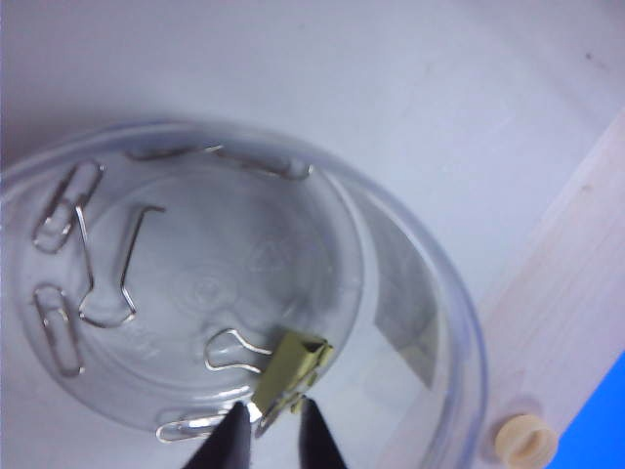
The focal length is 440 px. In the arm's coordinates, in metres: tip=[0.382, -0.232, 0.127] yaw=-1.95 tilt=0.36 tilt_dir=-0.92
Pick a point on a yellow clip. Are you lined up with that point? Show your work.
Yellow clip: at (291, 375)
Spot straight below the gripper: (264, 328)
Gap right in the picture ≈ 0.008 m
Gap up in the picture ≈ -0.011 m
Picture right, in the arm's axes = (cos(yaw), sin(yaw)) = (cos(-1.95), sin(-1.95)) = (-0.370, -0.929)
Picture up, in the arm's axes = (-sin(yaw), cos(yaw)) = (0.929, -0.370)
Move = gap right * picture right + gap up * picture up = 0.008 * (-0.370, -0.929) + (-0.011) * (0.929, -0.370) = (-0.013, -0.003) m
Goal = tip + move = (0.382, -0.232) + (-0.013, -0.003) = (0.369, -0.235) m
Distance to move = sqrt((-0.013)^2 + (-0.003)^2) = 0.013 m
Lined up (within 0.02 m)? 0.013 < 0.02, so yes
